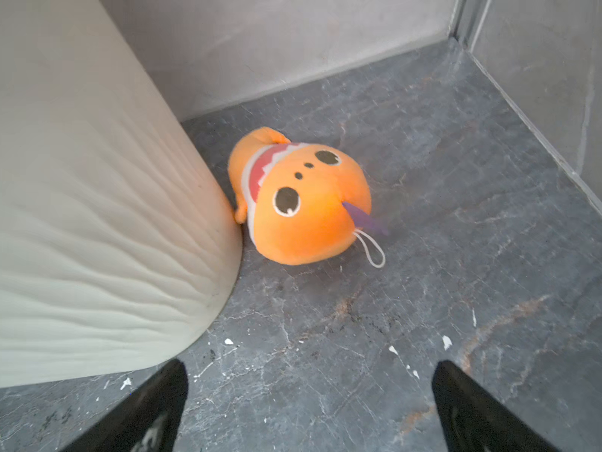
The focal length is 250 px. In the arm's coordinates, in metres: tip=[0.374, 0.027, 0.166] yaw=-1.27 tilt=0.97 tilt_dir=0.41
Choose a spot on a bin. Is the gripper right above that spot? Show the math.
Bin: at (83, 196)
Going straight down, the gripper lands at: (337, 371)
Gap right in the picture: about -0.099 m
Gap up in the picture: about 0.067 m
Picture right, in the arm's axes = (cos(yaw), sin(yaw)) = (cos(-1.27), sin(-1.27)) = (0.296, -0.955)
Picture up, in the arm's axes = (-sin(yaw), cos(yaw)) = (0.955, 0.296)
Move = gap right * picture right + gap up * picture up = -0.099 * (0.296, -0.955) + 0.067 * (0.955, 0.296) = (0.035, 0.114) m
Goal = tip + move = (0.374, 0.027) + (0.035, 0.114) = (0.409, 0.141) m
Distance to move = sqrt(0.035^2 + 0.114^2) = 0.119 m
Lined up (within 0.02 m)? 0.119 >= 0.02, so no
